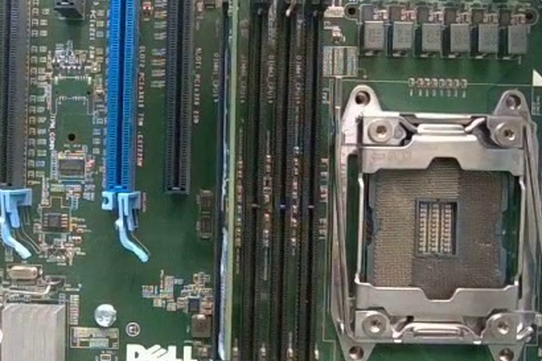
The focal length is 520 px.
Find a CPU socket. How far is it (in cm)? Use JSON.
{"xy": [440, 238], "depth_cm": 19.2}
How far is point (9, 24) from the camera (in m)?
0.188
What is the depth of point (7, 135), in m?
0.188
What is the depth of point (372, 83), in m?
0.194
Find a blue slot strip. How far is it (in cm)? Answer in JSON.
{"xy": [120, 197], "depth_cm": 18.2}
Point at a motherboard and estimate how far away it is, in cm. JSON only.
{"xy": [157, 119], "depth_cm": 19.5}
